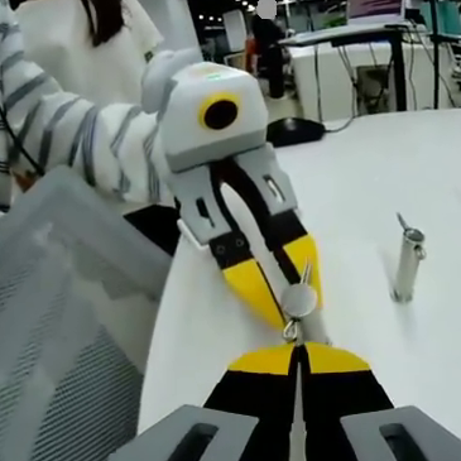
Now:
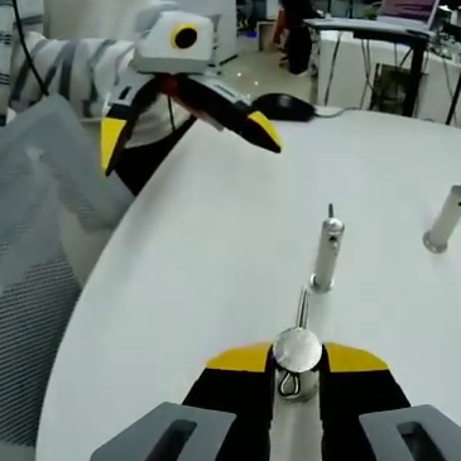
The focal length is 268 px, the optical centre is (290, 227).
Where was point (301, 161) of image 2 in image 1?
[331, 179]
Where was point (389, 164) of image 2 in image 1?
[415, 161]
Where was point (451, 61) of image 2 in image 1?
[421, 44]
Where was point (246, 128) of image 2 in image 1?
moved
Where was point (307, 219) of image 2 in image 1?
[362, 235]
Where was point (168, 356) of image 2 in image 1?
hidden
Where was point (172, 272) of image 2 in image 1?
[242, 326]
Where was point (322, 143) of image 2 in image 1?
[344, 157]
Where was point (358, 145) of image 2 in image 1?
[378, 151]
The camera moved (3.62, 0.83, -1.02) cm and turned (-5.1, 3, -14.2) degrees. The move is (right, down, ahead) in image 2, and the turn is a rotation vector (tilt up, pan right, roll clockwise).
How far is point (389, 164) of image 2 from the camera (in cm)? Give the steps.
Same point in image 1: (415, 161)
Lens distortion: too large to triangulate
Estimated depth ~ 32.7 cm
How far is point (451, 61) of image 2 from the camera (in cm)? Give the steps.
Same point in image 1: (421, 44)
Lens distortion: too large to triangulate
Estimated depth ~ 146.4 cm
